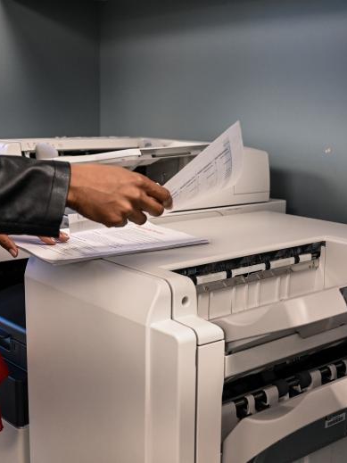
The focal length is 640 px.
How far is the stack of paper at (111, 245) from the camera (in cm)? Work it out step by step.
Edges: (14, 237), (208, 243)
Physical size ≈ 32.1 cm
Size in the image = sqrt((208 - 14)^2 + (243 - 237)^2) = 194 px
Distance from the camera = focal length * physical size / size in the image = 640 * 32.1 / 194 = 105.9 cm
